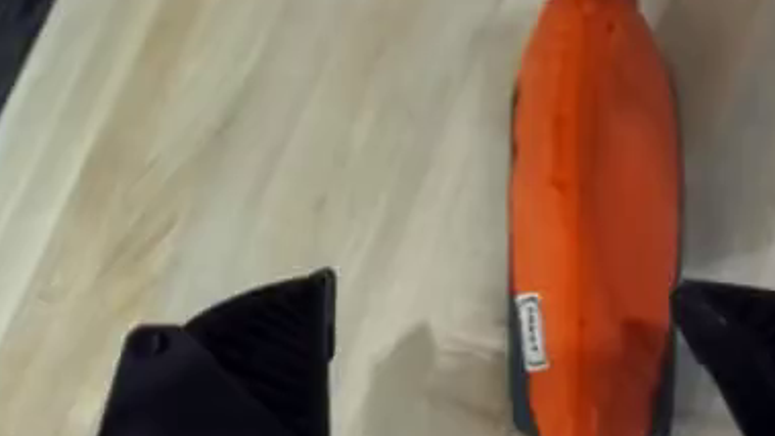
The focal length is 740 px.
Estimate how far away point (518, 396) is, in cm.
38.3
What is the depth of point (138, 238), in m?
0.491
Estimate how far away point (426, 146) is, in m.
0.448
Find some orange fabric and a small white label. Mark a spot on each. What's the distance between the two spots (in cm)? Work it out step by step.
Orange fabric: pixel (594, 183), depth ≈ 32.5 cm
Small white label: pixel (526, 301), depth ≈ 34.8 cm
Difference in the image plane ≈ 5.8 cm
Depth difference = 34.8 − 32.5 = 2.3 cm
Distance = √(difference in the image plane² + depth difference²) = √(5.8² + 2.3²) = 6.2 cm
